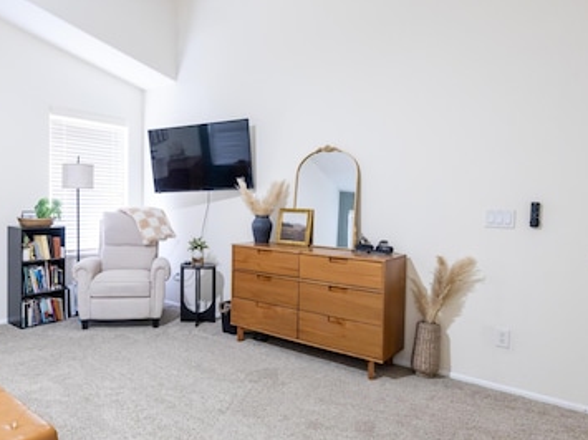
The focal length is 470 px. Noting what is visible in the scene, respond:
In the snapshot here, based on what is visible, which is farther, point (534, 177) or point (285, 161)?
point (285, 161)

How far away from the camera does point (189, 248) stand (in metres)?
4.78

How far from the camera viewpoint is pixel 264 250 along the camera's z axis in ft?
12.3

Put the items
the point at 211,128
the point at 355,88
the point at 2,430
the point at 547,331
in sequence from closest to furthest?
the point at 2,430, the point at 547,331, the point at 355,88, the point at 211,128

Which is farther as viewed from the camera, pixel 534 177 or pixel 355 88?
pixel 355 88

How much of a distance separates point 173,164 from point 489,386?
3320 mm

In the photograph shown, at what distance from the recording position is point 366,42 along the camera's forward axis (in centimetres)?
373

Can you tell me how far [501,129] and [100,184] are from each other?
3.91 m

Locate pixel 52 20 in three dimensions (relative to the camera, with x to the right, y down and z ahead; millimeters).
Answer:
(-2141, -1761, 3985)

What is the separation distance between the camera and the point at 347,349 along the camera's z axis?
3.35 meters

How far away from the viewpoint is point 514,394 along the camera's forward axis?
3.16m

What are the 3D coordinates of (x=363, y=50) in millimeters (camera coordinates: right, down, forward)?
(512, -1304, 3752)

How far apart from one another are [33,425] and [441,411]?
2.21 meters

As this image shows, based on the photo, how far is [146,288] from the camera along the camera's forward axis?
4.13m

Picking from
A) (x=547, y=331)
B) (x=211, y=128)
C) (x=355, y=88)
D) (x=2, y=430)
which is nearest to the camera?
(x=2, y=430)

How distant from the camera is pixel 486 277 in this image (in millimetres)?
3273

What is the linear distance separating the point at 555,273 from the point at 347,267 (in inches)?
48.7

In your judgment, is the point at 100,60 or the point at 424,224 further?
the point at 100,60

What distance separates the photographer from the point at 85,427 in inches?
92.8

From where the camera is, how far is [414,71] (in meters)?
3.52

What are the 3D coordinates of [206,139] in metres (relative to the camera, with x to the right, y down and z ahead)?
(-0.86, -0.77, 4.50)

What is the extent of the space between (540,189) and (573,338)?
902 mm

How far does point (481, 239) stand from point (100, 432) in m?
2.60
